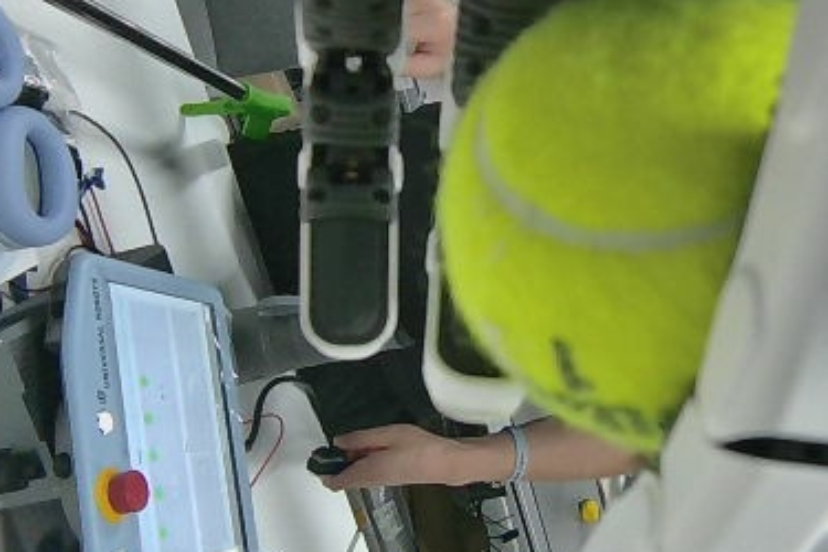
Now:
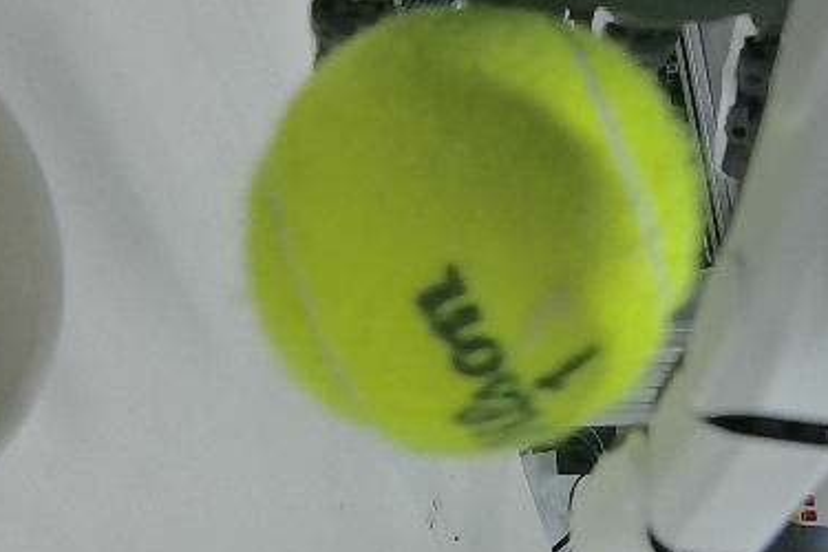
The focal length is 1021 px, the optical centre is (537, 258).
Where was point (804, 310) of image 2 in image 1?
moved
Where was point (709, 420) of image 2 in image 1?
on the gripper
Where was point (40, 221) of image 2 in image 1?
out of view
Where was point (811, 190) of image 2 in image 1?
moved
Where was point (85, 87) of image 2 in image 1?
out of view
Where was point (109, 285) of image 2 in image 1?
out of view
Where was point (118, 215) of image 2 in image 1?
out of view
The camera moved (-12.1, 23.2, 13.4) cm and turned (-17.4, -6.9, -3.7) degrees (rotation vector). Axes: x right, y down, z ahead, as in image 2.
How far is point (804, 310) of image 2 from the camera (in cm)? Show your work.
Same point in image 1: it moved, so can't triangulate
Depth ≈ 9.1 cm
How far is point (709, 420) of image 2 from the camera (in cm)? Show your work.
Same point in image 1: it moves with the camera, so can't triangulate
Depth ≈ 10.3 cm
